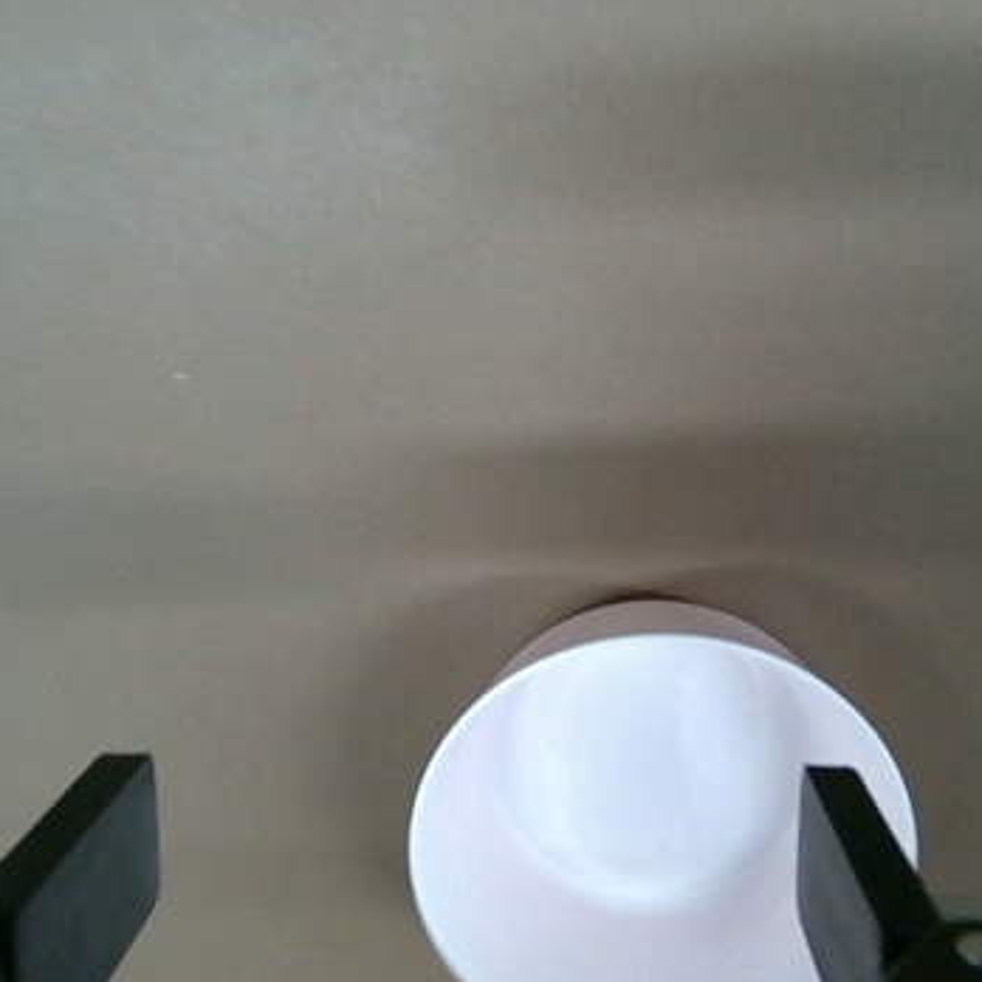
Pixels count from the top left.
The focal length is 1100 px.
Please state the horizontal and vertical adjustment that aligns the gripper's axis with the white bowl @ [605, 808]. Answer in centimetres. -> Right: 2.6 cm, then down: 5.8 cm
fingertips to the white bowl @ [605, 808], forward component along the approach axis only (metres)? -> Roughly 0.132 m
